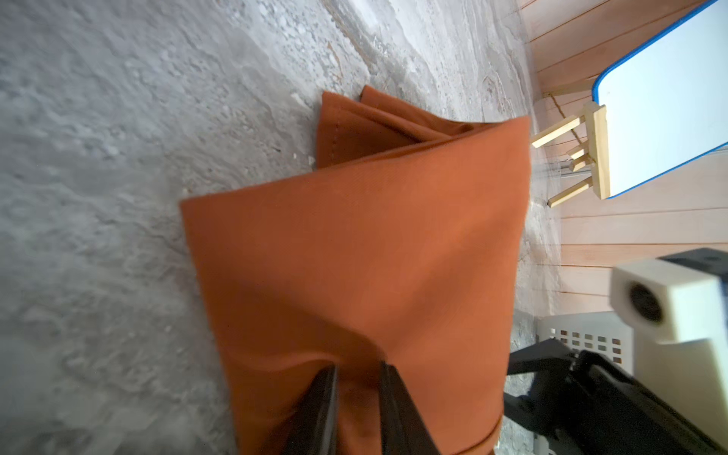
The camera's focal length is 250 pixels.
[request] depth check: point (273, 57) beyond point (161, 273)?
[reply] Yes
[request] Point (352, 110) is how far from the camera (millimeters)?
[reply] Approximately 110 millimeters
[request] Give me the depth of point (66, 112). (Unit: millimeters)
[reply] Approximately 54 millimeters
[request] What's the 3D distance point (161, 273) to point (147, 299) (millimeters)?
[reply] Approximately 6 millimeters
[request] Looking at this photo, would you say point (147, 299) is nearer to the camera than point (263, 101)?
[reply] Yes
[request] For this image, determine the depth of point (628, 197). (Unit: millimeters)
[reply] Approximately 616 millimeters
